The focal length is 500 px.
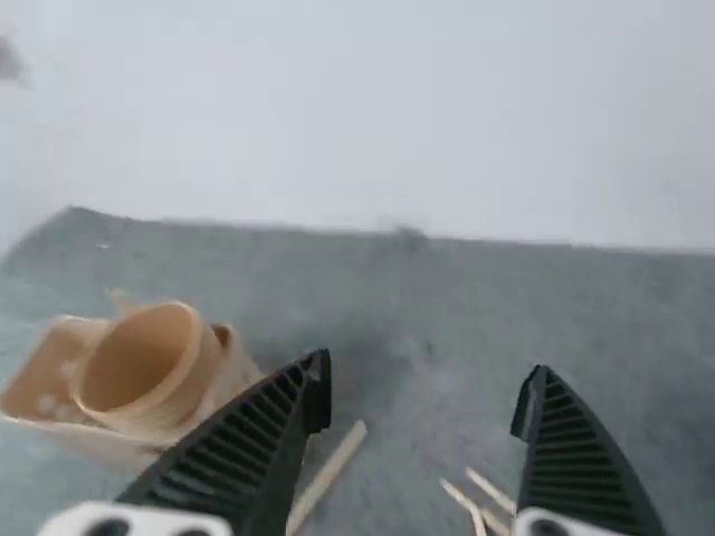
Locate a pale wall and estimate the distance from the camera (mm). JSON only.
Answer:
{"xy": [391, 101], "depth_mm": 450}

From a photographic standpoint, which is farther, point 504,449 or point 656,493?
point 504,449

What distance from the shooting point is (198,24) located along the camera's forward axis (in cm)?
43.7

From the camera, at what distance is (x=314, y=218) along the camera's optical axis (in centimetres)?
58.9

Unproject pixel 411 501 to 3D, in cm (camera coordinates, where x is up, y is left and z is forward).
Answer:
(-17.6, -3.3, 38.1)

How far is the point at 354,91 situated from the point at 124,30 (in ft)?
0.719

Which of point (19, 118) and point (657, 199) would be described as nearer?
point (657, 199)

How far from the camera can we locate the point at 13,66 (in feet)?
1.738

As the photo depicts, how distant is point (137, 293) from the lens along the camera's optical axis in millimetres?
582

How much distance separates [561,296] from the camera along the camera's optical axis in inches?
17.80

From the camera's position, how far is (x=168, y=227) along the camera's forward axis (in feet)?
2.099

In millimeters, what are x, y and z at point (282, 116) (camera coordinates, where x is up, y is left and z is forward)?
(148, 83, 490)

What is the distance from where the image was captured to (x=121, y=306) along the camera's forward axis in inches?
22.55

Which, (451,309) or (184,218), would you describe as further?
(184,218)

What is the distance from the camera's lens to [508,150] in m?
0.462

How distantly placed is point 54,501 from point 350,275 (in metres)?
0.336

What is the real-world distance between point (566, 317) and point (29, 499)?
0.505 metres

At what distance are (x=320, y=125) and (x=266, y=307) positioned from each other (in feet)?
0.631
